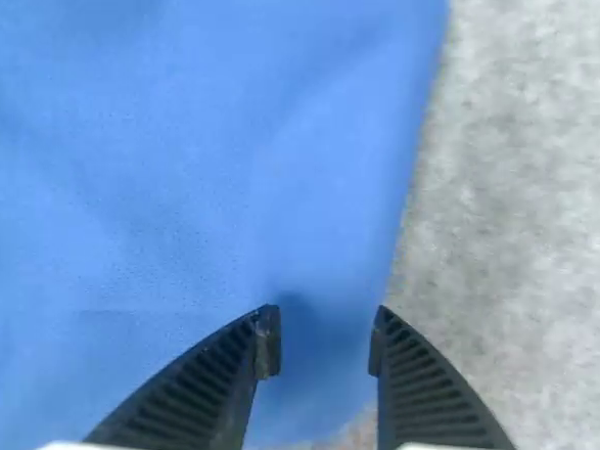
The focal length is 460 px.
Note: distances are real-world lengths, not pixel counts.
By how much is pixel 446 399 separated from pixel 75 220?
112 mm

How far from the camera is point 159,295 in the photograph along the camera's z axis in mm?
147

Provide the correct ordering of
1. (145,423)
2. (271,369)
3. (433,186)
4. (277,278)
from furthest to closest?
(433,186) → (277,278) → (271,369) → (145,423)

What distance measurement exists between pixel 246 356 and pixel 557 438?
0.608ft

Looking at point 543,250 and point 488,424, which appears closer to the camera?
point 488,424

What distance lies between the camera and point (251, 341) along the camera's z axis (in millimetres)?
114

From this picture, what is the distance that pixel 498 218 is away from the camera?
177 millimetres

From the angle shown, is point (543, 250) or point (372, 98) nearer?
point (372, 98)

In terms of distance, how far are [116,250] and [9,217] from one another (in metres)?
0.030

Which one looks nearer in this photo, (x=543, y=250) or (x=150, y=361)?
(x=150, y=361)

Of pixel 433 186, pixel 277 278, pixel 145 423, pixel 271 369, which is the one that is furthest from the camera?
pixel 433 186

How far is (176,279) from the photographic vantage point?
14.6 cm

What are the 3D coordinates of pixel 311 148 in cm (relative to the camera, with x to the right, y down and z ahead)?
(0.3, -2.3, 13.8)

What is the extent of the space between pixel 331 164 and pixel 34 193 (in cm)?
8.7

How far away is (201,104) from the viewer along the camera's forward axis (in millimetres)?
134

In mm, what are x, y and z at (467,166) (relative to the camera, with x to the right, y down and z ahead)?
(62, -22, 168)

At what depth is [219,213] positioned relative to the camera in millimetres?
142

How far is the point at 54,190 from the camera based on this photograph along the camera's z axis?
0.135 meters

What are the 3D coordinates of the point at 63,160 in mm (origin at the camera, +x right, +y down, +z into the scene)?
(-67, -18, 133)

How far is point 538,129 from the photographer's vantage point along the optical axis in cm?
16.9

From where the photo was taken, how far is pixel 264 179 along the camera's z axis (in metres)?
0.141

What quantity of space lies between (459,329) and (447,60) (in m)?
0.107

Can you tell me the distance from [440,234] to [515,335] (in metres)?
0.059
